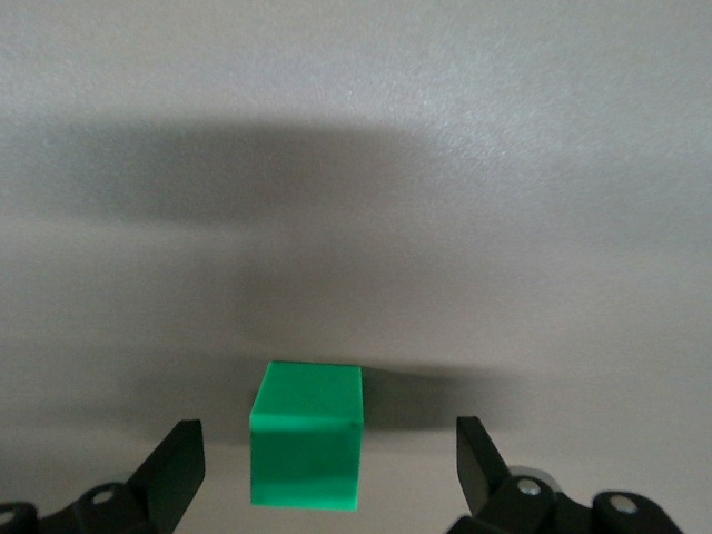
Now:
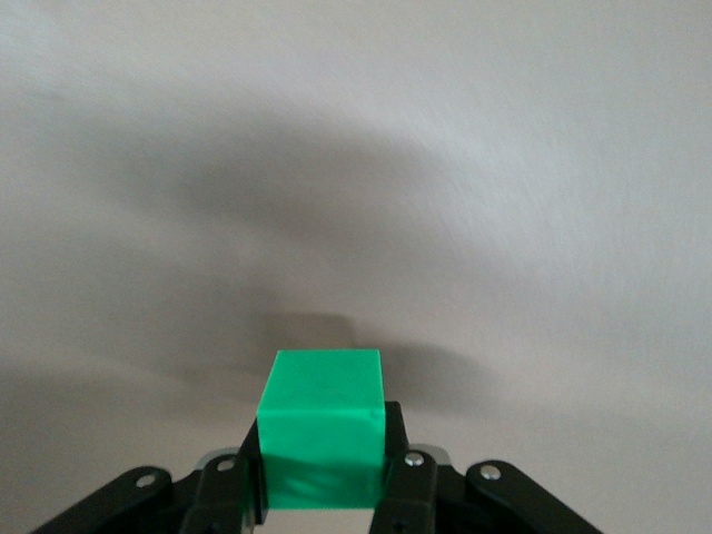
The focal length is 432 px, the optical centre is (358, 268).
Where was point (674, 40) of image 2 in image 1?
out of view
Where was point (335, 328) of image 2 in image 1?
[221, 260]
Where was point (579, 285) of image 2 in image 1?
[483, 129]
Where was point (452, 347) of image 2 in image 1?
[360, 245]
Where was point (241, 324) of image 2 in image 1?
[117, 284]
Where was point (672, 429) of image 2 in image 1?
[640, 274]
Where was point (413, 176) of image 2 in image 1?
[247, 49]
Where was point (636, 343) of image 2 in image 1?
[571, 182]
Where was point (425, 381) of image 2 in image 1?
[343, 293]
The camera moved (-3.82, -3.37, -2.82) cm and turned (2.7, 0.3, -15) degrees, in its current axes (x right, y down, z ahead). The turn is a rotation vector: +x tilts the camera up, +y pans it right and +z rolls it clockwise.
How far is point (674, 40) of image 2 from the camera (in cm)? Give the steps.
Same point in image 1: out of view, so can't triangulate
Depth: about 15.0 cm
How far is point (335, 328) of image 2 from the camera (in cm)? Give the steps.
Same point in image 1: (221, 260)
Lens distortion: small
Without the rotation = (221, 260) rotated by (-2.7, -0.3, 15) degrees = (223, 245)
Shift in x = 223 - 335 = -112 px
Pixels from centre = 223 - 358 = -135 px
Depth = (focal length * move right - pixels from centre * move ahead) / shift = (432 * (-3.82) - (-135) * (-2.82)) / (-112) = (-1650.24 - 380.7) / (-112) = -2030.94 / (-112) = 18.1 cm
